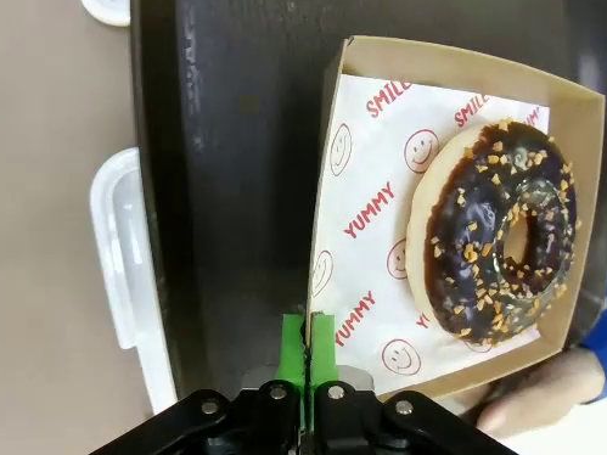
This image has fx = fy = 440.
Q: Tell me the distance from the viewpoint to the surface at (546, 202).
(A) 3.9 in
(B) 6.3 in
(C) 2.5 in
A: B
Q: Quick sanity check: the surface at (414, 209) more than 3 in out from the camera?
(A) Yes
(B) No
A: A
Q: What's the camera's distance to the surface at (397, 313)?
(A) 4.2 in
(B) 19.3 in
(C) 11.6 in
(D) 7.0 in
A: D
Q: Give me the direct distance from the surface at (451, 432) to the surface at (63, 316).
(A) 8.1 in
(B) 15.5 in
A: B
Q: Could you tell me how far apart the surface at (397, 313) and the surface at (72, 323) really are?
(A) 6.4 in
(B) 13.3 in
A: B
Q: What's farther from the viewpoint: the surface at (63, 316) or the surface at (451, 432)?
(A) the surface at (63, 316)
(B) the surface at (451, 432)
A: A
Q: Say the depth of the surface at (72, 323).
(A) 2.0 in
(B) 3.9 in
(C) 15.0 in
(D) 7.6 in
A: C
